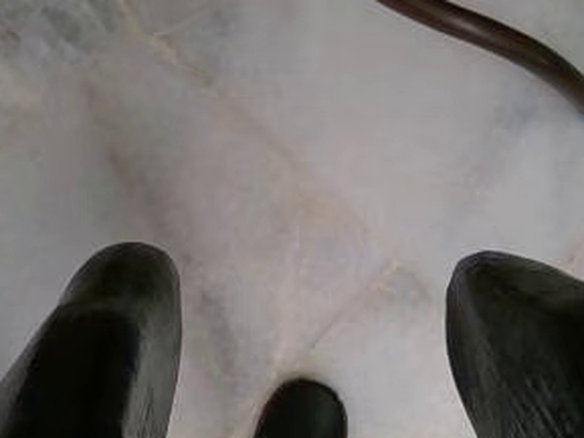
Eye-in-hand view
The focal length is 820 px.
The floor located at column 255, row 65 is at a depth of 693 millimetres.
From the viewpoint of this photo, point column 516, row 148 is 685 millimetres away.
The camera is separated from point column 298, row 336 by 665 millimetres.
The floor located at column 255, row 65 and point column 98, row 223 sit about 188 millimetres from each other.
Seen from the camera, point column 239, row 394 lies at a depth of 658 millimetres.
